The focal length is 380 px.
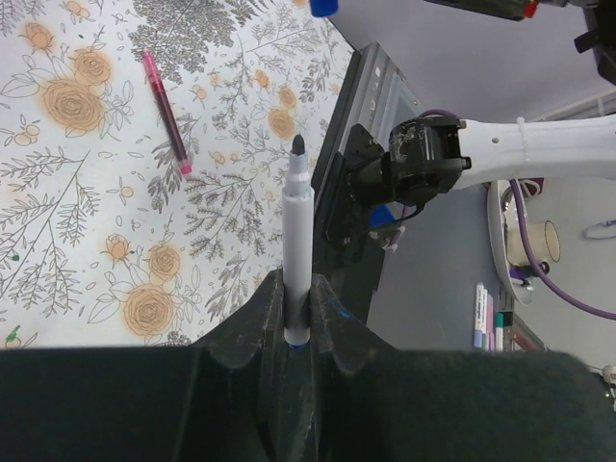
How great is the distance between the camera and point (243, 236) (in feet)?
1.23

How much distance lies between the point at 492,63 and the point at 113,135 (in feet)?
1.97

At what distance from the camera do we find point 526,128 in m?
0.39

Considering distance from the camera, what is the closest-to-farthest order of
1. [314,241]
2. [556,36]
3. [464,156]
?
[464,156] < [314,241] < [556,36]

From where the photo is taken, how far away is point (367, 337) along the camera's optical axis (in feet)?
0.27

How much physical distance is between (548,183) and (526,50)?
2.23 meters

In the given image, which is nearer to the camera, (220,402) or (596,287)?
(220,402)

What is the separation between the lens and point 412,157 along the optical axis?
1.313 ft

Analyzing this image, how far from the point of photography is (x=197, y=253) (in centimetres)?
33.8

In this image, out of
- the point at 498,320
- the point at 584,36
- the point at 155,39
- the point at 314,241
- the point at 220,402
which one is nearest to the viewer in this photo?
the point at 220,402

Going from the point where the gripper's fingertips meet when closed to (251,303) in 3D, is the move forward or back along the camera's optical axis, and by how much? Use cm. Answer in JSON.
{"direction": "back", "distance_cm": 4.2}

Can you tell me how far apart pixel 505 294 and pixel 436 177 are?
0.53m

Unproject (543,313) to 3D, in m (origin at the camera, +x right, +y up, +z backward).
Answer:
(1.410, -0.457, -2.168)

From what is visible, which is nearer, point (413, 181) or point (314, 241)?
point (413, 181)

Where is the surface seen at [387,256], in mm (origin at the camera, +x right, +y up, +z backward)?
(123, -31, -535)

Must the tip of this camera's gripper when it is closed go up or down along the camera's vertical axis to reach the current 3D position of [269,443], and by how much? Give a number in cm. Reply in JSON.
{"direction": "down", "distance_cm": 2.7}

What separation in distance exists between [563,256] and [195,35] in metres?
2.50

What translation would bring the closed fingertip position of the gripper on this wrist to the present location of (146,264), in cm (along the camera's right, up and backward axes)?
(-12.3, -0.6, -15.6)

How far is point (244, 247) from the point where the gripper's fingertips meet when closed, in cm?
23.0

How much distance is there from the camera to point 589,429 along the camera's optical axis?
3.0 cm

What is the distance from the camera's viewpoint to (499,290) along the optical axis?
2.543 ft

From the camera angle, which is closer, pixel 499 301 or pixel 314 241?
pixel 314 241

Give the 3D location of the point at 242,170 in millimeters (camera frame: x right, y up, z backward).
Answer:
(-60, 66, -391)

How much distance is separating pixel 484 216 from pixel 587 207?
1.95 m

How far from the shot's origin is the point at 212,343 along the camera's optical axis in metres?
0.08

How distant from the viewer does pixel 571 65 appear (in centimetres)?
59.3

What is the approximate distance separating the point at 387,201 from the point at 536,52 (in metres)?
0.38
